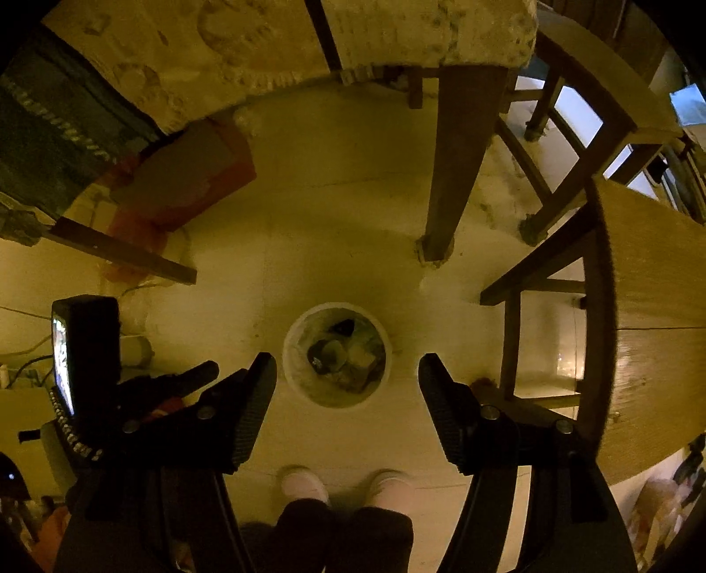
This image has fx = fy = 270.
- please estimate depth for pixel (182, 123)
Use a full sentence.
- Pixel (182, 123) lies at roughly 13.0 centimetres from the camera.
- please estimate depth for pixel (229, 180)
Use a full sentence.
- Pixel (229, 180) lies at roughly 62.6 centimetres from the camera.
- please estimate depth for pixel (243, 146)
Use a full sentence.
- Pixel (243, 146) lies at roughly 61.4 centimetres from the camera.
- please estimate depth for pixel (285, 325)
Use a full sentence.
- Pixel (285, 325) lies at roughly 60.0 centimetres from the camera.
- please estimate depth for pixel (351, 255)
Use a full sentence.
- Pixel (351, 255) lies at roughly 60.3 centimetres from the camera.
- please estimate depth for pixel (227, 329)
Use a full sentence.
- Pixel (227, 329) lies at roughly 62.6 centimetres from the camera.
